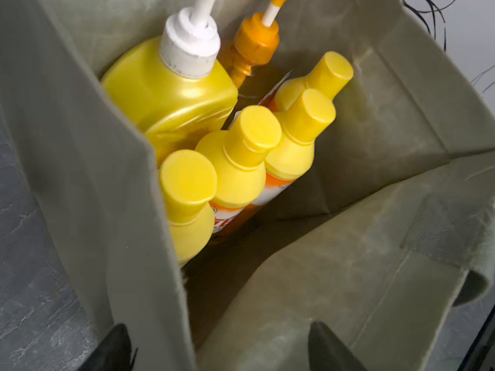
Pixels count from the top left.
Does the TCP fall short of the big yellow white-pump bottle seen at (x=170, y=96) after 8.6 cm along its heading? Yes
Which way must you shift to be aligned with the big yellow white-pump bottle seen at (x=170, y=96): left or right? Left
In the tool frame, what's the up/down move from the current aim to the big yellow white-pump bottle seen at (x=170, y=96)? Up 4.3 cm
